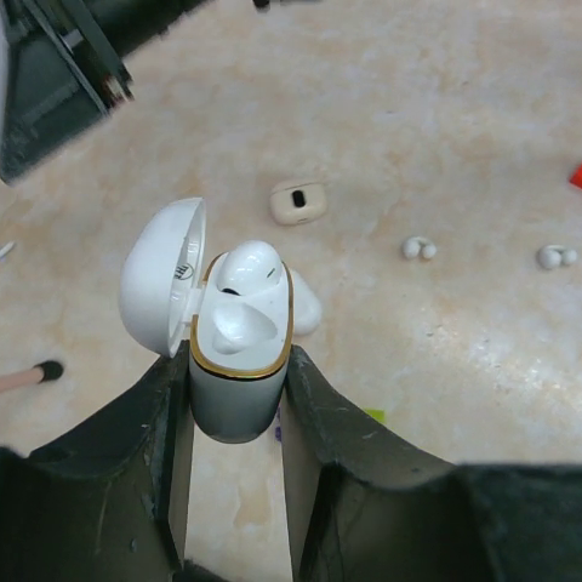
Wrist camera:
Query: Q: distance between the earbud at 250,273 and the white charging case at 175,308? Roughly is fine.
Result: roughly 2 cm
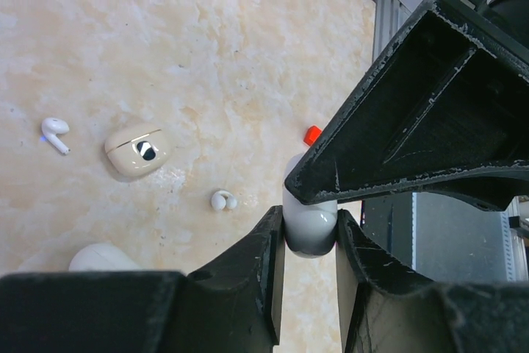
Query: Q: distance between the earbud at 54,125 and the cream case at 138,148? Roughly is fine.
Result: roughly 7 cm
